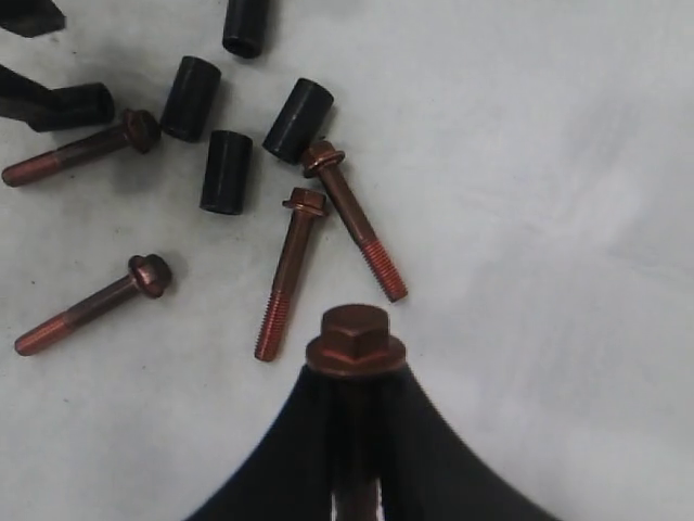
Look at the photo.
- more distant of the point at (635, 469) / the long copper-coloured metal bolt at (355, 340): the point at (635, 469)
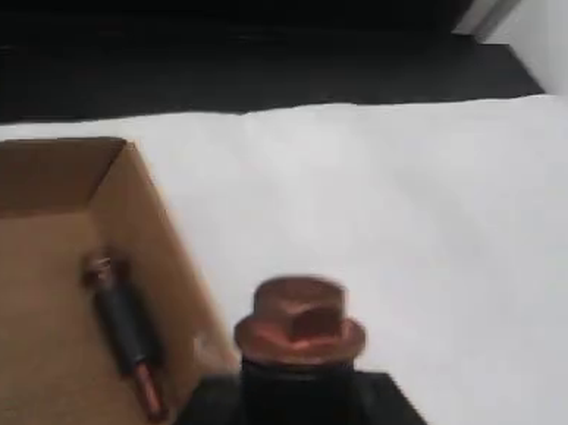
- more distant of the point at (15, 362) / the point at (226, 201): the point at (226, 201)
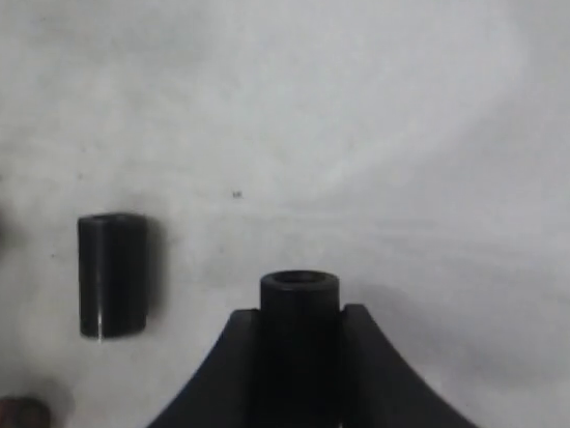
- more distant of the point at (267, 253) / the held sleeve at (301, 296): the point at (267, 253)
